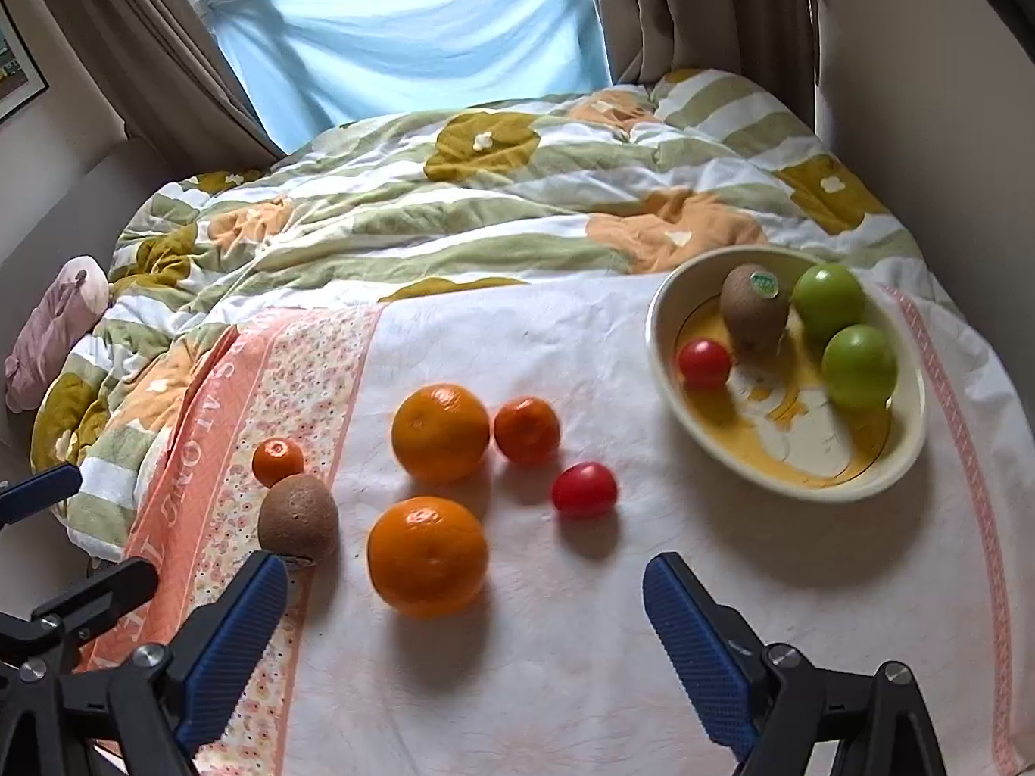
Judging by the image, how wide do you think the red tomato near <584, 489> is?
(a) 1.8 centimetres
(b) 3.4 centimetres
(b)

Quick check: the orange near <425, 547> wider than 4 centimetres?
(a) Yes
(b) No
(a)

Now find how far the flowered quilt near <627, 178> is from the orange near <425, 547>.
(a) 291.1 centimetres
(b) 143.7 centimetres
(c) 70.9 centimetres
(c)

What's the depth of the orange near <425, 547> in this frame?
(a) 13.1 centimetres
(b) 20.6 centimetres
(b)

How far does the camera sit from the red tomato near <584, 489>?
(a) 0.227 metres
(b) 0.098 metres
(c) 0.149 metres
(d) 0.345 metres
(a)

